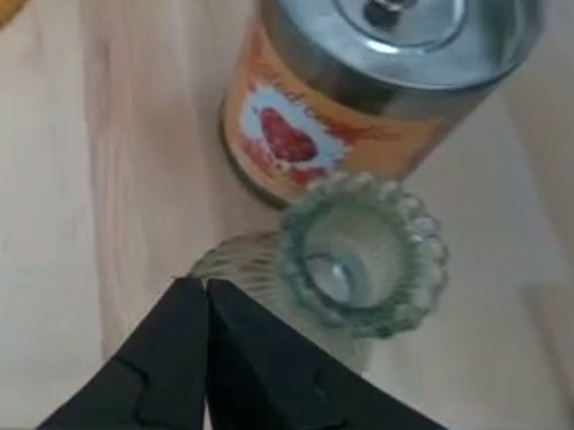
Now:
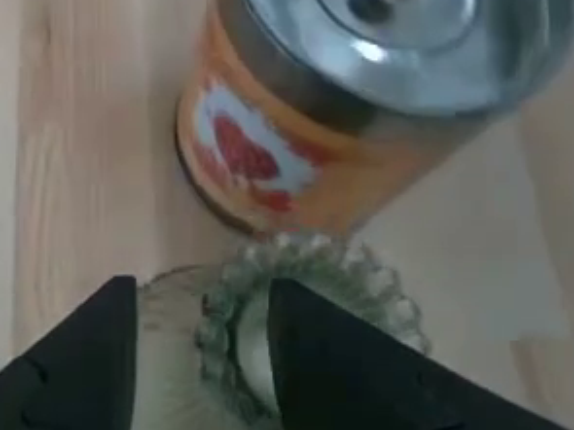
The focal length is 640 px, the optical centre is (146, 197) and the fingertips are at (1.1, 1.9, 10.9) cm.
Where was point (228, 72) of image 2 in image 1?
[272, 74]
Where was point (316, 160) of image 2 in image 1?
[347, 139]
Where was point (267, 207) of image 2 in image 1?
[306, 184]
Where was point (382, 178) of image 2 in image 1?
[401, 149]
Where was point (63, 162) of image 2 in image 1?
[129, 161]
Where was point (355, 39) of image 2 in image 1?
[372, 41]
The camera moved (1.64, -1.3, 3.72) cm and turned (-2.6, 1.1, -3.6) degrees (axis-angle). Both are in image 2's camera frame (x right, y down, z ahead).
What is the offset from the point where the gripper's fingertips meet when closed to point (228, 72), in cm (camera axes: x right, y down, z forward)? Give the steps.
In image 1: (272, 74)
Lens distortion: small
Corrected for the turn = (272, 74) rotated by (2.6, -1.1, 3.6) degrees = (269, 52)
Parallax in x = 269 - 228 = 41 px
Pixels from centre = 269 - 146 = 123 px
Depth = (focal length * move right - pixels from centre * move ahead) / parallax = (640 * 1.64 - 123 * 3.72) / 41 = (1049.6 - 457.56) / 41 = 592.04 / 41 = 14.4 cm
Right of the camera = (x - centre x) * depth / focal length = (228 - 146) * 14.4 / 640 = 1.8 cm
Down from the camera = (y - centre y) * depth / focal length = (72 - 197) * 14.4 / 640 = -2.8 cm
Offset = (right, down, depth) - fingertips = (1.8, -2.8, 14.4) - (1.1, 1.9, 10.9) = (0.7, -4.7, 3.5) cm
Would closing now pinch that exact spot? no
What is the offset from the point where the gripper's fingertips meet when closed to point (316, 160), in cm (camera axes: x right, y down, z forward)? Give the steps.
In image 1: (347, 139)
Lens distortion: small
Corrected for the turn = (347, 139) rotated by (2.6, -1.1, 3.6) degrees = (339, 122)
Parallax in y = 122 - 160 = -38 px
Pixels from centre = 122 - 197 = -75 px
Depth = (focal length * move down - pixels from centre * move ahead) / parallax = (640 * (-1.3) - (-75) * 3.72) / (-38) = (-832 - (-279)) / (-38) = -553 / (-38) = 14.6 cm
Right of the camera = (x - centre x) * depth / focal length = (316 - 146) * 14.6 / 640 = 3.9 cm
Down from the camera = (y - centre y) * depth / focal length = (160 - 197) * 14.6 / 640 = -0.8 cm
Offset = (right, down, depth) - fingertips = (3.9, -0.8, 14.6) - (1.1, 1.9, 10.9) = (2.8, -2.7, 3.7) cm
Would closing now pinch that exact spot? no
